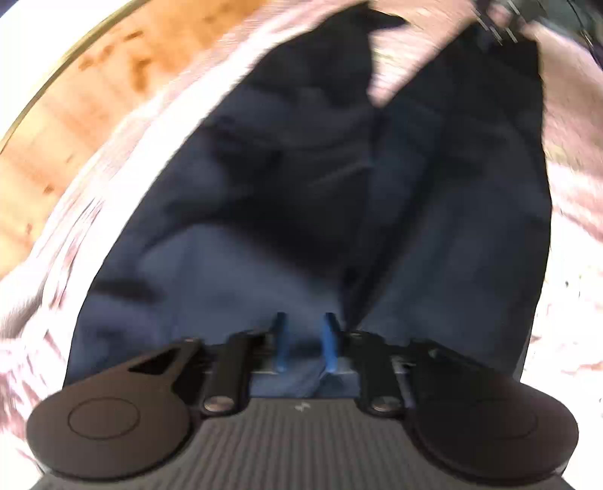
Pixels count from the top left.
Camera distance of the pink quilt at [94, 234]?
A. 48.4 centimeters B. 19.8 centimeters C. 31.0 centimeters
C
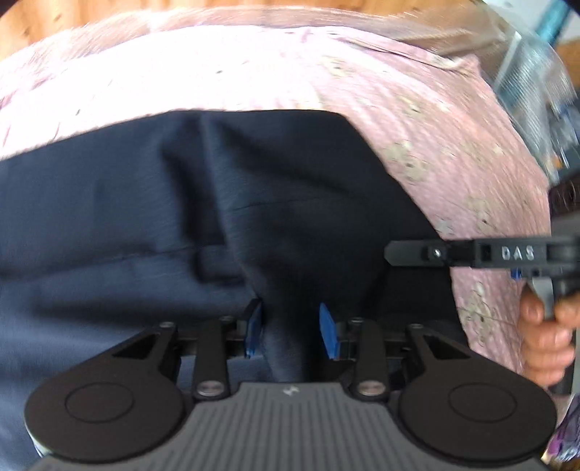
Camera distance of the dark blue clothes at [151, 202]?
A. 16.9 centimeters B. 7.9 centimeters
A
